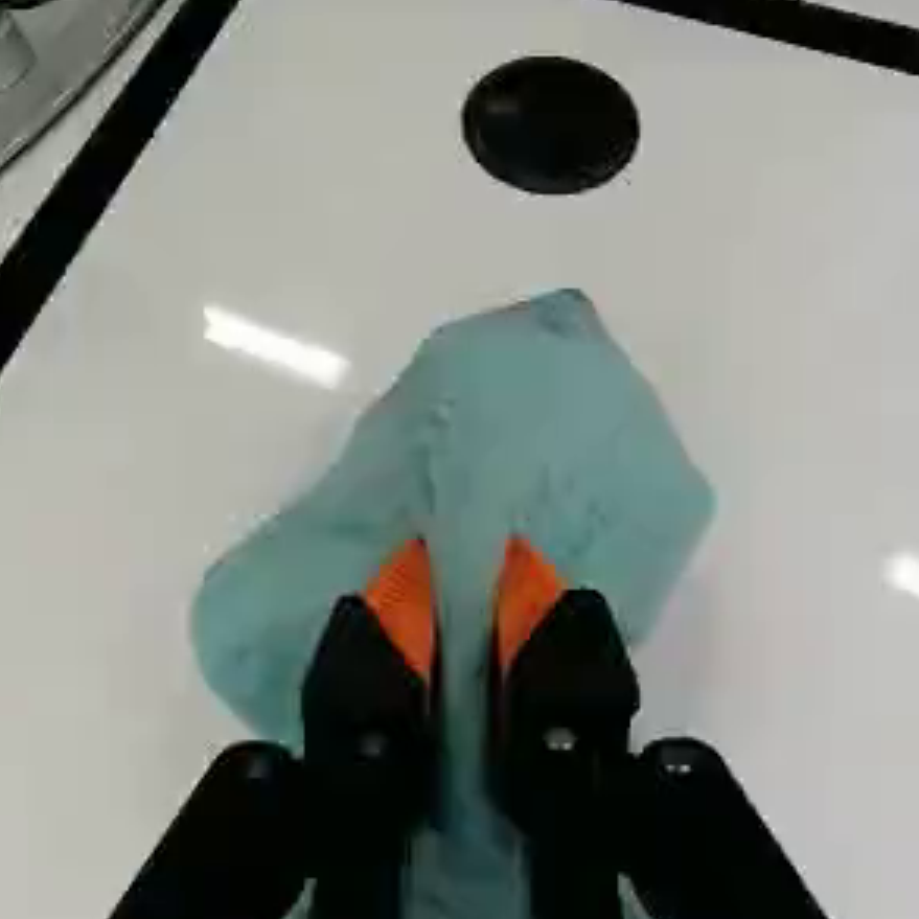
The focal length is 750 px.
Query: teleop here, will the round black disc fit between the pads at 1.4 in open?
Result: Nope
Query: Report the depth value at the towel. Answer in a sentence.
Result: The range from the camera to the towel is 6.7 in.
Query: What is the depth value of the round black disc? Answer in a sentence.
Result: Judging by eye, the round black disc is 14.5 in from the camera.
